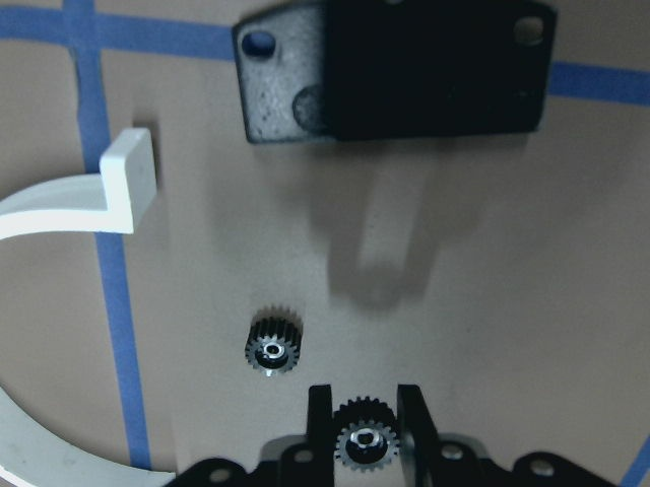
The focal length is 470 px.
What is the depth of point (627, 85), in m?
0.144
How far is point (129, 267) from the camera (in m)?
0.179
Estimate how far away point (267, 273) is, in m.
0.180
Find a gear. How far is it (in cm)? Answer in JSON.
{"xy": [274, 337], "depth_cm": 18.3}
